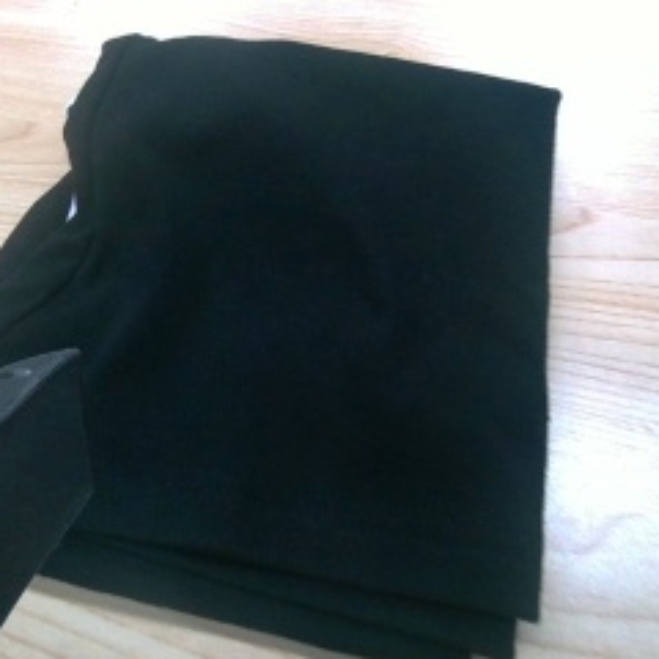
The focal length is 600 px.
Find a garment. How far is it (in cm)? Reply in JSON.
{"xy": [325, 314], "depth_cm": 16.3}
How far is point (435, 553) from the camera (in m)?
0.141
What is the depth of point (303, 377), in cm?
15.7
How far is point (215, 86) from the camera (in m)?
0.187
